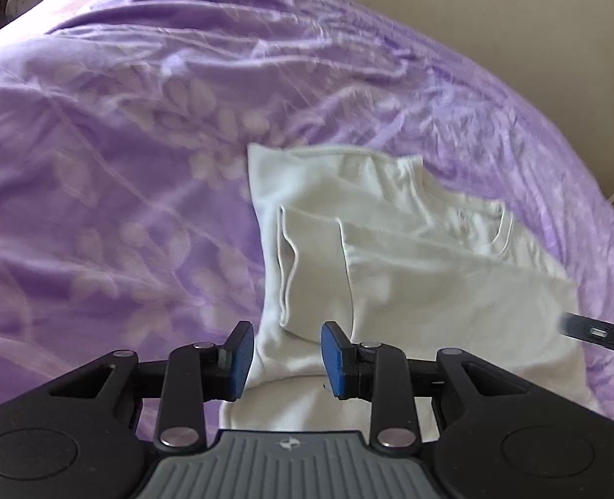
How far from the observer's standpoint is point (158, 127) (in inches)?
10.66

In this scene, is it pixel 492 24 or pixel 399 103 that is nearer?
pixel 399 103

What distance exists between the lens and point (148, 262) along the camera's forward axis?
21.8 cm

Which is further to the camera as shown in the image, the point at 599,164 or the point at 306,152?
the point at 599,164

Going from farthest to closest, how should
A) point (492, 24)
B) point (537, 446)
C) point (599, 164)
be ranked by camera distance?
1. point (599, 164)
2. point (492, 24)
3. point (537, 446)

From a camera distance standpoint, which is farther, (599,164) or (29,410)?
(599,164)

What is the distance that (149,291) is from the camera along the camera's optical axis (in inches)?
8.22

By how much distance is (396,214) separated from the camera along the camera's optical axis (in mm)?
361

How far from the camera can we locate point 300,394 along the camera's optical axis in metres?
0.22

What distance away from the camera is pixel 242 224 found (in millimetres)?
280

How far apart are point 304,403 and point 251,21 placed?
0.49 meters

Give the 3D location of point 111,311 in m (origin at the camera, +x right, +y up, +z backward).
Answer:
(-0.111, -0.036, -0.187)

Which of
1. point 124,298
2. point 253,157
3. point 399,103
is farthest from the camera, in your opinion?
point 399,103

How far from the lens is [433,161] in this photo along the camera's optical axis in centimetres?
48.2

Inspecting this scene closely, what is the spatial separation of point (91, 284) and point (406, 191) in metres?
0.33

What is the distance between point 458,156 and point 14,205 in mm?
561

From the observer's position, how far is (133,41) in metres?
0.30

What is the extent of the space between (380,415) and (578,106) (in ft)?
8.35

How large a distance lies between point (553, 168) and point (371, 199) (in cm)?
67.1

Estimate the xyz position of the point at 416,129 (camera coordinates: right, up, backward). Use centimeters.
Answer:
(16.4, 17.7, -51.1)

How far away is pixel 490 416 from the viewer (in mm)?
64

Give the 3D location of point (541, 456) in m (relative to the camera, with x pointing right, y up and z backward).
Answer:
(0.043, -0.038, -0.049)

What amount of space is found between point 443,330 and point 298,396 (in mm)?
153
